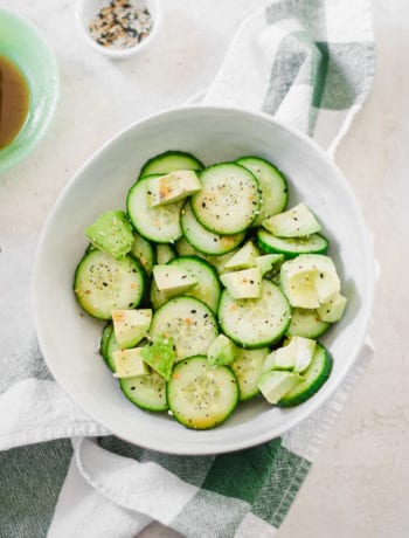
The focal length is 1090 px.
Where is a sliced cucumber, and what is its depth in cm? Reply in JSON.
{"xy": [227, 199], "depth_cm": 65.8}
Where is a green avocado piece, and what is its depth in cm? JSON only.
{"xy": [111, 234], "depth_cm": 66.5}
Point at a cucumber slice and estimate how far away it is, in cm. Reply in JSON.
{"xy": [255, 317], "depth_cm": 65.0}
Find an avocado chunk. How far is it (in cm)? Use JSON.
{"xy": [292, 222], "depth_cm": 65.9}
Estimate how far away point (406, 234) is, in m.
0.765
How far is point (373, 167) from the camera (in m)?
0.766
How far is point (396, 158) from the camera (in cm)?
76.6
